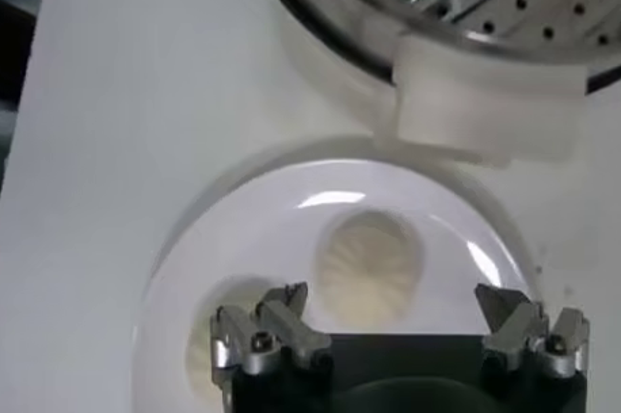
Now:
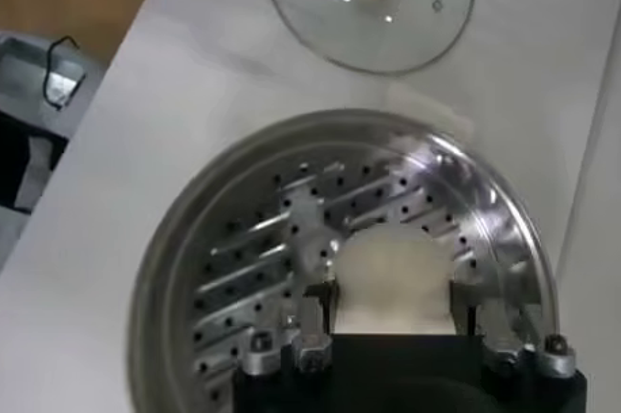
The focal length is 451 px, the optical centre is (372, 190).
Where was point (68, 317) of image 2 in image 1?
[125, 72]
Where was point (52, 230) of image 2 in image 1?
out of view
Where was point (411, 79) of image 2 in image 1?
out of view
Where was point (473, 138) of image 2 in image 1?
out of view
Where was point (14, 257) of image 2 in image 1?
[43, 18]
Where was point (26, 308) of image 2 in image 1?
[74, 70]
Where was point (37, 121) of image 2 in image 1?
hidden
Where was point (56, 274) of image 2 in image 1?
[97, 27]
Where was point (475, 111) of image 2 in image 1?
out of view
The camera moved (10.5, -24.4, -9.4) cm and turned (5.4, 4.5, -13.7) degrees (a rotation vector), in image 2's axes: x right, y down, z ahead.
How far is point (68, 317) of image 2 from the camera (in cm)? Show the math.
In image 1: (125, 72)
Lens distortion: small
Without the rotation = (125, 72) rotated by (-5.4, -4.5, 13.7) degrees = (116, 52)
Shift in y = 52 - 317 = -265 px
Pixels from centre = 52 - 190 = -138 px
Depth = (focal length · move down - pixels from centre · move ahead) / shift = (451 · (-24.4) - (-138) · (-9.4)) / (-265) = (-11004.4 - 1297.2) / (-265) = -12301.6 / (-265) = 46.4 cm
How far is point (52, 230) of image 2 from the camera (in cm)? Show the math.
In image 1: out of view, so can't triangulate
Depth by eye ≈ 47.2 cm
